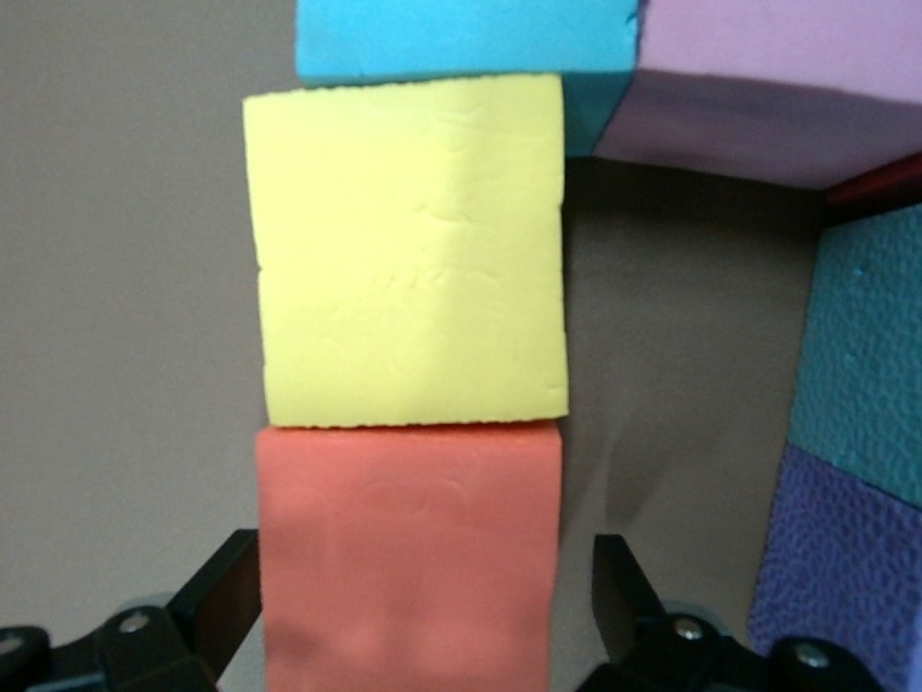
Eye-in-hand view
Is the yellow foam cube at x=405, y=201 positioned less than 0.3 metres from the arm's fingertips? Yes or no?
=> Yes.
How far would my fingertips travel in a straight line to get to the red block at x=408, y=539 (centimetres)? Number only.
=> 6.2
